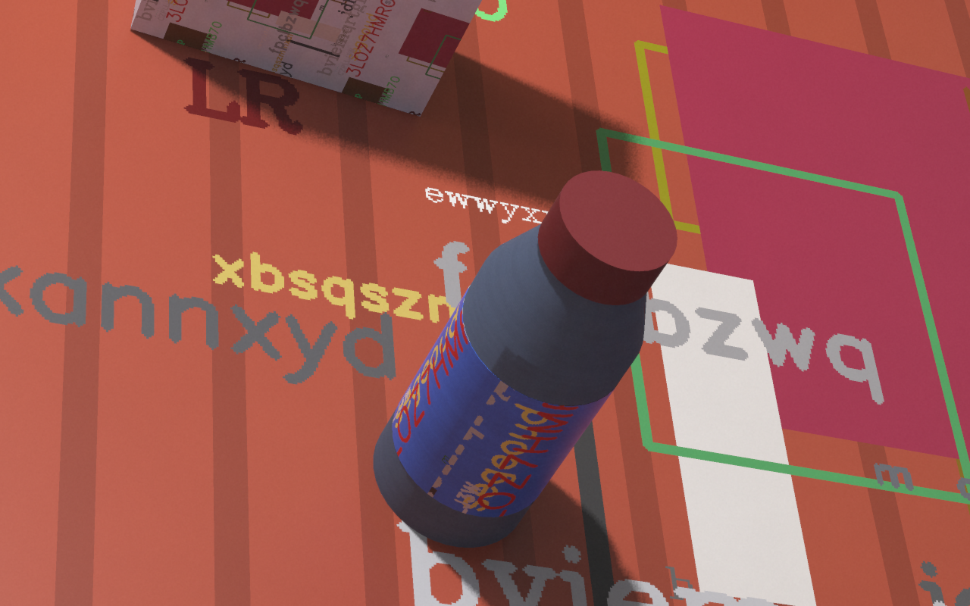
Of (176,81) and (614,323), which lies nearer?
(614,323)

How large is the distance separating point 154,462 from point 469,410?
3.23 inches

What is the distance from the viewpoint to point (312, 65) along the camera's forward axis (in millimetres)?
690

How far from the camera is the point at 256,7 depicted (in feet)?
2.21

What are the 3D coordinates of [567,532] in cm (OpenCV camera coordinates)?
(2.2, 6.1, 62.8)

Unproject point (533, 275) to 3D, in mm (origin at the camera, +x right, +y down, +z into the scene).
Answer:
(11, -6, 552)

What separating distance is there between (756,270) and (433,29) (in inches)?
5.01

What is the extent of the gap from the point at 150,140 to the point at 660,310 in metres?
0.16

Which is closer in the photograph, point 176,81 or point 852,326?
point 176,81

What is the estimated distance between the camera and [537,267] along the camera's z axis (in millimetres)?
551

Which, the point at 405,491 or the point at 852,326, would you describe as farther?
the point at 852,326

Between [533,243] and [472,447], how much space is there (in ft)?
0.19

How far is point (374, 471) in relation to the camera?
0.62m

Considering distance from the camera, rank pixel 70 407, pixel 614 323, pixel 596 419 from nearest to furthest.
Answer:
pixel 614 323 → pixel 70 407 → pixel 596 419

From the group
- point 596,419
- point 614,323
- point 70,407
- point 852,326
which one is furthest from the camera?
point 852,326

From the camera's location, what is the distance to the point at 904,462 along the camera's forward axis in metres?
0.69

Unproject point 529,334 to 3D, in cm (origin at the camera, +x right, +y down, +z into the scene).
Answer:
(1.0, 0.7, 55.4)

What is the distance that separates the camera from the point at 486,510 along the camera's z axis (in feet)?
1.97

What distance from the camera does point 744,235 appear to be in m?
0.73

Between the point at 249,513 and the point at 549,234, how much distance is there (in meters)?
0.11

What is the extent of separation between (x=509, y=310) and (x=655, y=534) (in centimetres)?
11.2

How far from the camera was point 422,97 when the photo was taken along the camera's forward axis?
699 mm

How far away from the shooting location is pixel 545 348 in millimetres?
554
